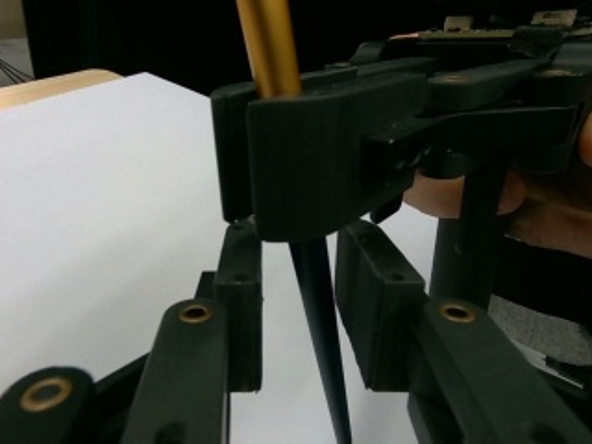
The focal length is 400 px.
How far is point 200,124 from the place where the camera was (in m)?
0.501

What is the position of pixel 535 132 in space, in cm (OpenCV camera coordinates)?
(4.2, -1.6, 7.3)

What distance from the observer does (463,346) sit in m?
0.072

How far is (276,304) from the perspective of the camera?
11.51 inches

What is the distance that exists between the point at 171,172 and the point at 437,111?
14.25 inches

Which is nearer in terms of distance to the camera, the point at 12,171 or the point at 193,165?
the point at 12,171

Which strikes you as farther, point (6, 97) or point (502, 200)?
point (6, 97)

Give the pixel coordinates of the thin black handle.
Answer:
(317,315)

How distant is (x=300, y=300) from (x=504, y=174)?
0.736 feet

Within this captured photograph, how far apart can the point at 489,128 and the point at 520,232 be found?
0.088m

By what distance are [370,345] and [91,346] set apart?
19.9cm

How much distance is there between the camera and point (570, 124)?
2.88 inches

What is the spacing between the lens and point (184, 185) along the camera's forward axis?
38.4 centimetres

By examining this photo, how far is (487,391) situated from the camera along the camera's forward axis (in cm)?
6.3

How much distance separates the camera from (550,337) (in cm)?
133.6

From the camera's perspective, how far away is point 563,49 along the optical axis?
0.081m

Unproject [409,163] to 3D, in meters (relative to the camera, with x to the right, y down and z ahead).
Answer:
(0.018, -0.009, 0.064)

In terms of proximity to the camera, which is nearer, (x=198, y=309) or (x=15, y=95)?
(x=198, y=309)
